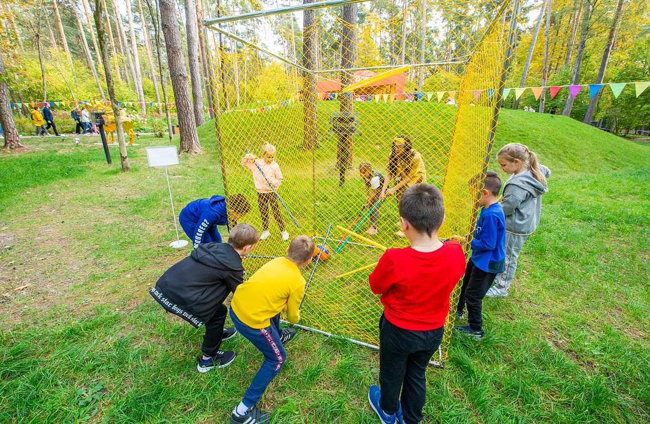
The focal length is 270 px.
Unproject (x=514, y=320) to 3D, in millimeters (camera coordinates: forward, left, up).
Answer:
(2404, -1680, -965)

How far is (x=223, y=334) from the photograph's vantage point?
212 centimetres

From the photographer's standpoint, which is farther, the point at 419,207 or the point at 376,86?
the point at 376,86

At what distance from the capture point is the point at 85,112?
45.6 feet

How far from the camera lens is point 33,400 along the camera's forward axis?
1688 millimetres

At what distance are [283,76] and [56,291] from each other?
3.41 m

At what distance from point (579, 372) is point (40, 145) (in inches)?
610

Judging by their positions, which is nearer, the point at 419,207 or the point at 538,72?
the point at 419,207

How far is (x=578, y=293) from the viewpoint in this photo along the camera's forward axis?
2742 millimetres

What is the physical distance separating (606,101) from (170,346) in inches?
975

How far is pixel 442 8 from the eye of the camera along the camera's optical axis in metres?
2.16

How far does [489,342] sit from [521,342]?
276 mm

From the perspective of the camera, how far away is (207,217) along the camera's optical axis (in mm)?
2471

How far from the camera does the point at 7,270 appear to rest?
3.07m

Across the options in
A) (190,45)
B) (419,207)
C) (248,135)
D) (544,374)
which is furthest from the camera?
(190,45)

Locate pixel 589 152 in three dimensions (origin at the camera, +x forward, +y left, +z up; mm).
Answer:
(9539, -9338, 2101)

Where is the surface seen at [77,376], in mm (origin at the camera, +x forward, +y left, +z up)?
(1865, 1708, -1138)

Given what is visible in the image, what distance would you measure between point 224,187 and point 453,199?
7.57ft

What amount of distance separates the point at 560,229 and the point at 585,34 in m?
19.1

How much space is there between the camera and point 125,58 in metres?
27.2

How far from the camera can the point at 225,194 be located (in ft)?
8.68

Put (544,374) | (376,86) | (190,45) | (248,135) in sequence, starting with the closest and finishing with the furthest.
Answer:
(544,374)
(248,135)
(376,86)
(190,45)

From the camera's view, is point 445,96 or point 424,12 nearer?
point 424,12
